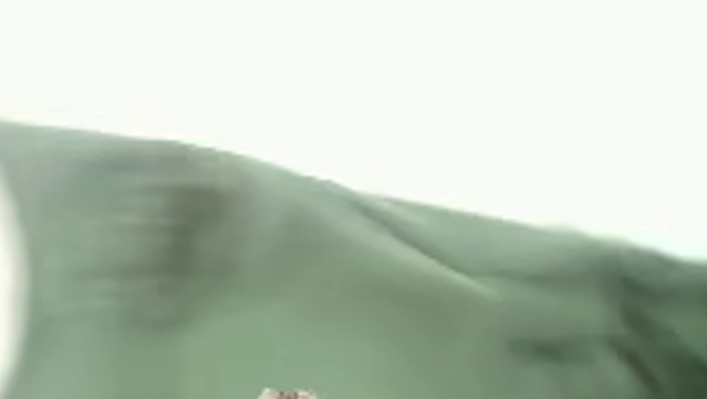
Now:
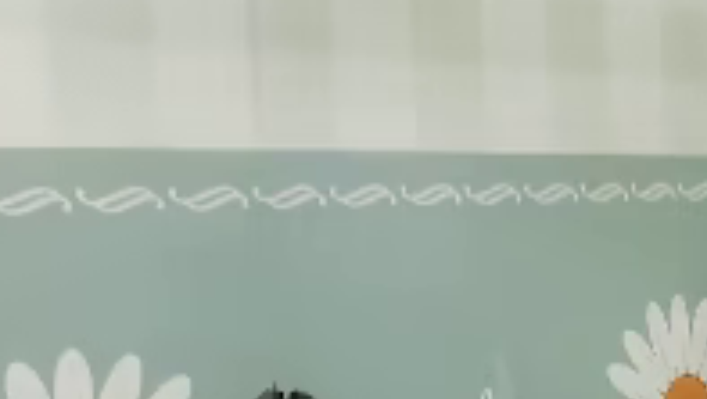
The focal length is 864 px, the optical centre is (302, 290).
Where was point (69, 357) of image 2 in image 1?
out of view
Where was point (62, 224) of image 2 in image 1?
out of view
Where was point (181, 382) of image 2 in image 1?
out of view
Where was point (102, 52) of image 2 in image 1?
out of view
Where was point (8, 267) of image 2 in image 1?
out of view
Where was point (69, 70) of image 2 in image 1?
out of view
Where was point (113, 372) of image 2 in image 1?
out of view
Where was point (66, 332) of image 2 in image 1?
out of view
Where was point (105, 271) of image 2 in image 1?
out of view
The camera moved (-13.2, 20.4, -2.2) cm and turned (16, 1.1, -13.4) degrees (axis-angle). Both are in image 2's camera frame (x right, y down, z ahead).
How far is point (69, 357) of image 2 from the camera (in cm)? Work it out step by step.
Match in image 1: out of view, so can't triangulate
Depth by eye ~ 31.0 cm
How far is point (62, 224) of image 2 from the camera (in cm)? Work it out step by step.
Match in image 1: out of view, so can't triangulate
Depth by eye ~ 30.9 cm
